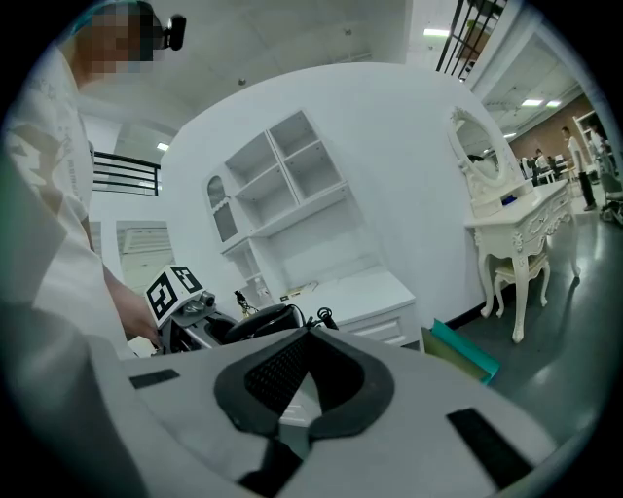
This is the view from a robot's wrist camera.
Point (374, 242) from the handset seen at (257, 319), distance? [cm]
80.0 centimetres
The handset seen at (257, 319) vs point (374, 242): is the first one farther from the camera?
no
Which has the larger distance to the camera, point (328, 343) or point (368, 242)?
point (368, 242)
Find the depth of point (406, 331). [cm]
37.9 centimetres
